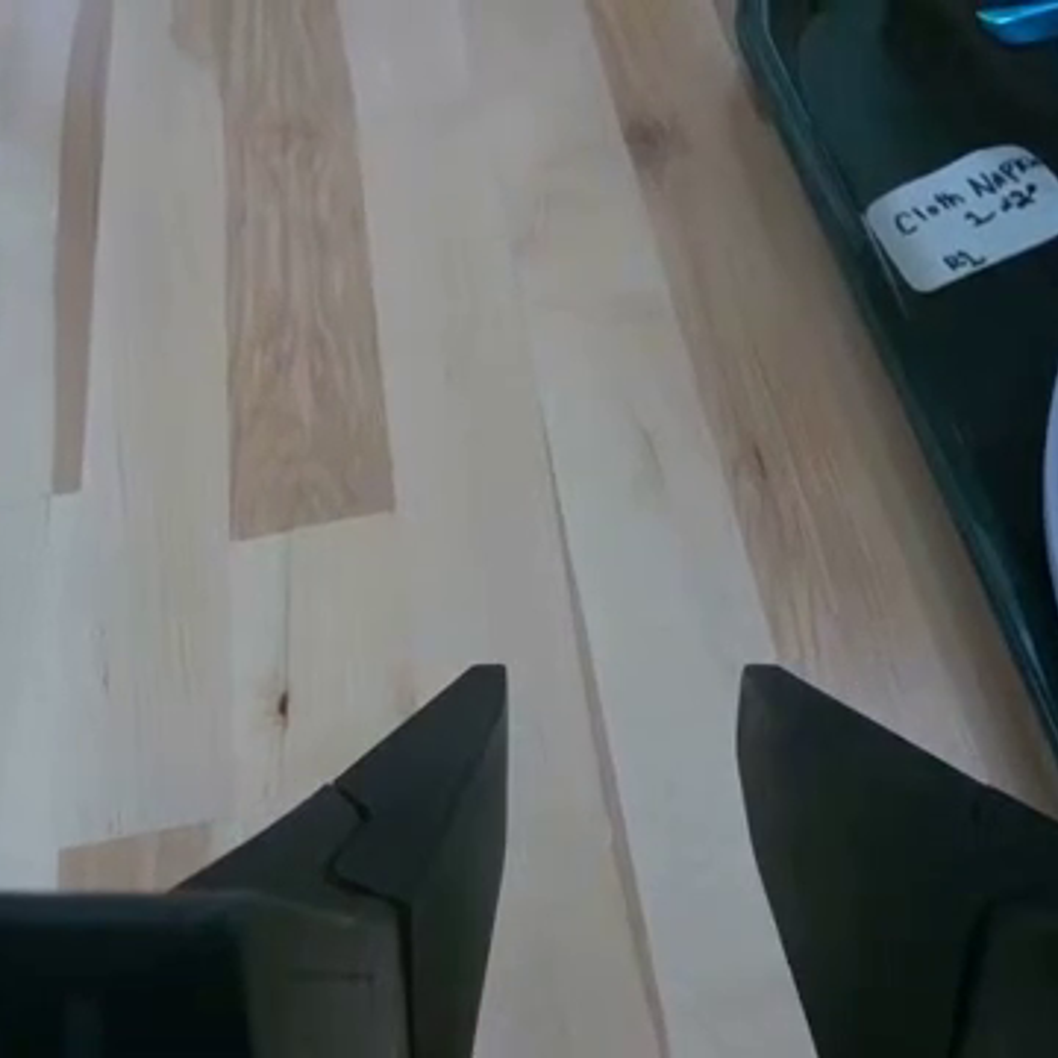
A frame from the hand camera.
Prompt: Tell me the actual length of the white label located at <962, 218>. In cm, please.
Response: 5.6 cm

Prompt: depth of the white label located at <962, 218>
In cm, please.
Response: 26.7 cm

